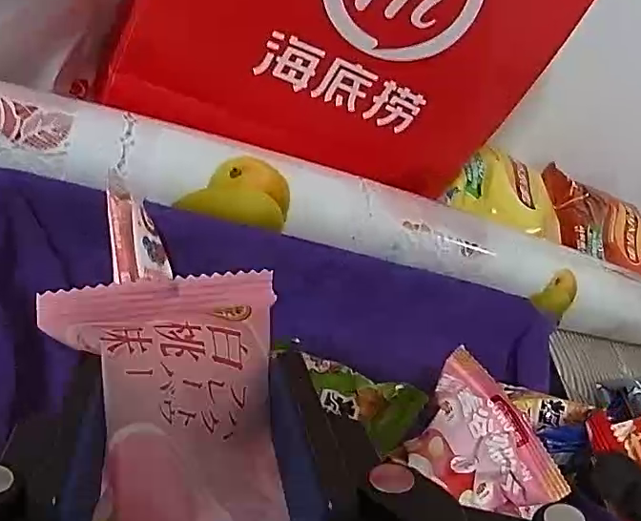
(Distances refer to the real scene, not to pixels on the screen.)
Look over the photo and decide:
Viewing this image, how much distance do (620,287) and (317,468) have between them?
43.6 centimetres

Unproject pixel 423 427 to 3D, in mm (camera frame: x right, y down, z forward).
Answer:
(43, 66, 227)

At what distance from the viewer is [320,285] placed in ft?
0.966

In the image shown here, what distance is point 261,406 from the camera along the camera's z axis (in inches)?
4.57

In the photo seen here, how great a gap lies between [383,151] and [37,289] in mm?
208

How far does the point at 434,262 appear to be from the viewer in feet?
1.068

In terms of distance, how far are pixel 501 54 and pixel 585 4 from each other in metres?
0.061

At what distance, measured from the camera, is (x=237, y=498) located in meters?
0.106

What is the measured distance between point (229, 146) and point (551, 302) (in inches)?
9.97

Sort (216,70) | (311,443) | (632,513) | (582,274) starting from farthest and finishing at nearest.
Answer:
(582,274) → (216,70) → (632,513) → (311,443)

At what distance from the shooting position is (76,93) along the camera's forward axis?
0.296 metres

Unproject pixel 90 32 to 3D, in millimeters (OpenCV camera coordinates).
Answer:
(-120, -122, 279)

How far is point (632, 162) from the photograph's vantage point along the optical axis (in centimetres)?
58.4

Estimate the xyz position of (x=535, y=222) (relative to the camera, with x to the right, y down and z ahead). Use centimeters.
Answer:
(17.6, -2.7, 45.5)

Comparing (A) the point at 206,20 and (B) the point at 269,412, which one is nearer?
(B) the point at 269,412

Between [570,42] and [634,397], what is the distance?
0.285 metres

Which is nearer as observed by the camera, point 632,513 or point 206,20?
point 632,513

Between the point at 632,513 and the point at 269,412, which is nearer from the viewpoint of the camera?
the point at 269,412

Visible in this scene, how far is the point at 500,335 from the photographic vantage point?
356 mm

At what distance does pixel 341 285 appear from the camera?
0.300 meters

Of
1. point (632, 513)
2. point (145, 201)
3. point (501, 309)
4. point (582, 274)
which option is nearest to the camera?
point (632, 513)

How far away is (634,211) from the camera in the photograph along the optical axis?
582 mm

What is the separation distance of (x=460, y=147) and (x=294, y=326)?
0.501 ft
